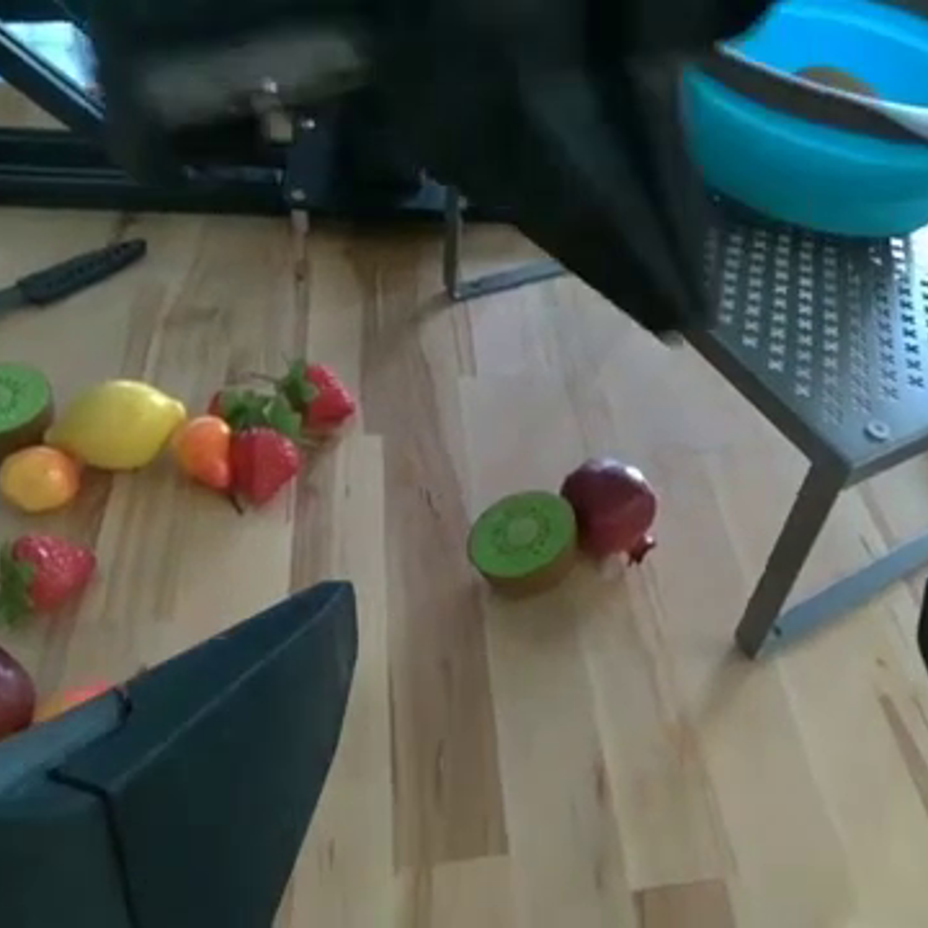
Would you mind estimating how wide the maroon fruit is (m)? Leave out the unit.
0.039

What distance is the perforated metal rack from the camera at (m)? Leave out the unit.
0.365

